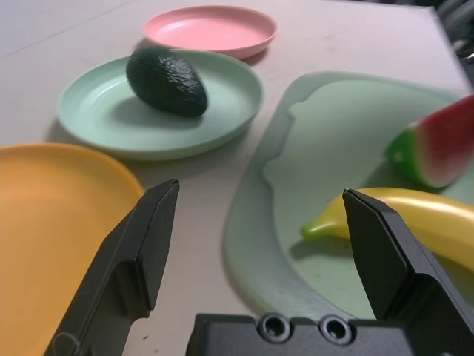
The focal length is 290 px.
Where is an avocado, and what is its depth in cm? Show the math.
Position in the image: (164, 79)
Endpoints: (129, 60), (207, 105)
Apparent size = sqrt((207 - 129)^2 + (105 - 60)^2) = 90 px
Actual size ≈ 8.5 cm
Depth = focal length * actual size / apparent size = 290 * 8.5 / 90 = 27.4 cm
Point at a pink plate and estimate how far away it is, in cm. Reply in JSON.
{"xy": [239, 33], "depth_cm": 45.8}
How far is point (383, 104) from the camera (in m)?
0.320
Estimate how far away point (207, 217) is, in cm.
21.0
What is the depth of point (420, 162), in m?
0.200
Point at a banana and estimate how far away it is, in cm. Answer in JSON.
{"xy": [440, 220], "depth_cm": 17.1}
